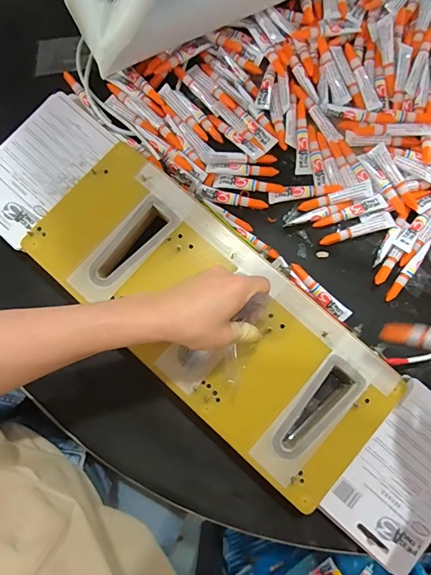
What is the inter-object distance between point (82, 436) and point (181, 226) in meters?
0.258

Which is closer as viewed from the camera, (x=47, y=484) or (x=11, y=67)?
(x=47, y=484)

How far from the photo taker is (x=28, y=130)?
43.3 centimetres

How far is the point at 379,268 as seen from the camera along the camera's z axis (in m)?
0.423

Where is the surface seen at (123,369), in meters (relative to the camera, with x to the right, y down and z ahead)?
(-0.103, 0.092, 0.415)

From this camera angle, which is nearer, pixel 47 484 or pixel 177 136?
pixel 47 484

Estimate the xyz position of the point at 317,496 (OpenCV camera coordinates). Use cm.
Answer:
(10.0, 20.4, 36.2)

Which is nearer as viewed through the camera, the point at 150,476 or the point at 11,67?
the point at 150,476

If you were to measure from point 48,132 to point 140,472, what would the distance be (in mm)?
405

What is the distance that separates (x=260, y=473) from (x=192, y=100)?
0.438 metres

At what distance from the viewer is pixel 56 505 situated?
23.6 cm

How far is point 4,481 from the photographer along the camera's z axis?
0.743 feet

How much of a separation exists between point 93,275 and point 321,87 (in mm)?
349

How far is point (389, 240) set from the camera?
1.397ft

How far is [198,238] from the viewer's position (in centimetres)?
40.3

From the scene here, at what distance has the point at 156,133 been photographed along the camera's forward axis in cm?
44.0

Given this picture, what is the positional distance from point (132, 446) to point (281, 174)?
35.9cm

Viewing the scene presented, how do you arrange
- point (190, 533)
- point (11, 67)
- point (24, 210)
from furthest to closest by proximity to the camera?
point (190, 533), point (11, 67), point (24, 210)

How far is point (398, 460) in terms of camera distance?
0.381 metres

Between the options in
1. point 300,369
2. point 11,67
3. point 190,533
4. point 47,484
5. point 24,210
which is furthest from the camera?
point 190,533

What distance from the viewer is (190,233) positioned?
1.325ft

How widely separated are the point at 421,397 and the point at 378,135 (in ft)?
0.980

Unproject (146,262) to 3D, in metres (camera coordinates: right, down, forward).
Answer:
(-0.074, -0.026, 0.397)
